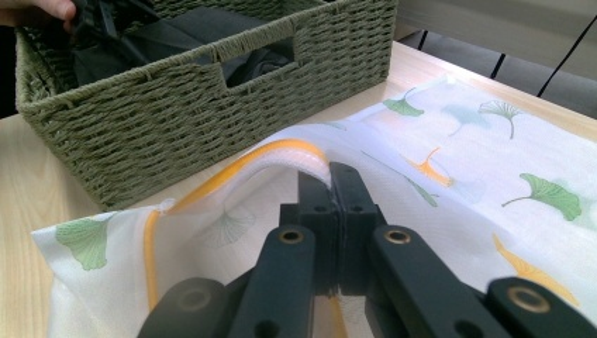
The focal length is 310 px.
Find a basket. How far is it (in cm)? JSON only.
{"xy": [137, 128], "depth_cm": 25.5}
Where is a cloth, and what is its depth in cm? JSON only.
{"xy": [478, 173], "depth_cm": 28.8}
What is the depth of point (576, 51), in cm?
103.2
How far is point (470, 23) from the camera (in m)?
1.23
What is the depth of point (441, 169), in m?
0.29
